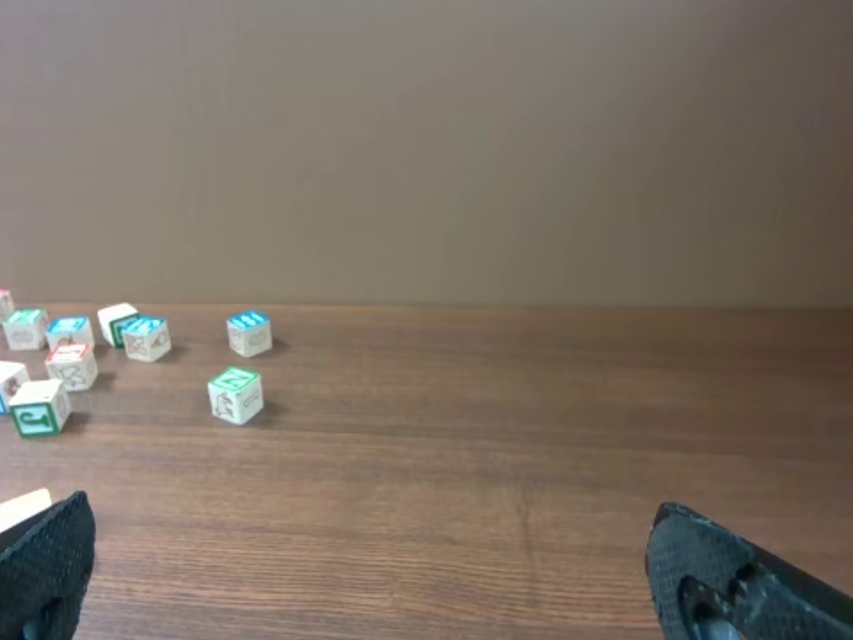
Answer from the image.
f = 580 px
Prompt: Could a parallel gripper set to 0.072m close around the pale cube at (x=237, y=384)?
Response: yes

